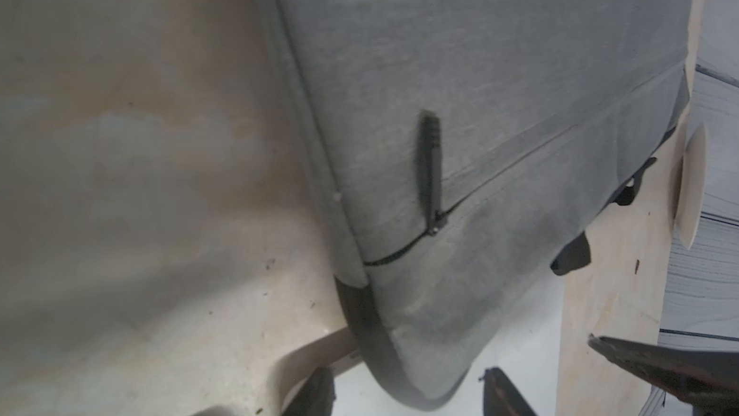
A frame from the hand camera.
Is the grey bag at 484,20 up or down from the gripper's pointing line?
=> up
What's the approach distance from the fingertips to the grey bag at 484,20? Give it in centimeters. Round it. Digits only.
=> 5
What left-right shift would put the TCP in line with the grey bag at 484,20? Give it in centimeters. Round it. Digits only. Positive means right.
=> 3
